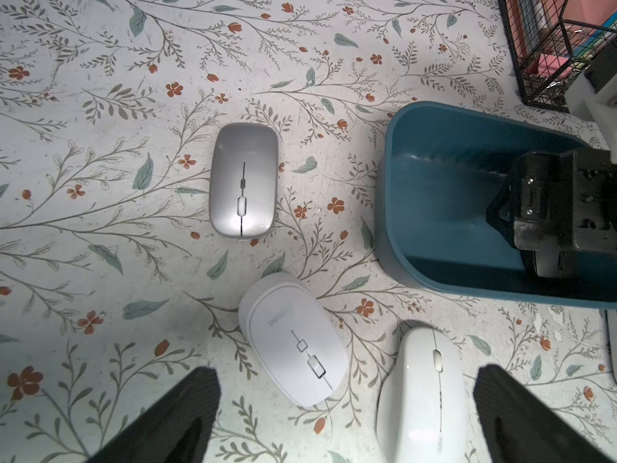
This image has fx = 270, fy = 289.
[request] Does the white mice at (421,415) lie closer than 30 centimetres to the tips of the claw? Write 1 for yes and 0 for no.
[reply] 1
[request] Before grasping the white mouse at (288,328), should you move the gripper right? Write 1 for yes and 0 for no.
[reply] 0
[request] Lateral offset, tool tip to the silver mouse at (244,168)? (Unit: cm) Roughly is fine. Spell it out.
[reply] Nine centimetres to the left.
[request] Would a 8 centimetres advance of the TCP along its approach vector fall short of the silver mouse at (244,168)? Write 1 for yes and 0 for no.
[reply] 1
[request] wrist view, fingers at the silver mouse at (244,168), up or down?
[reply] Up.
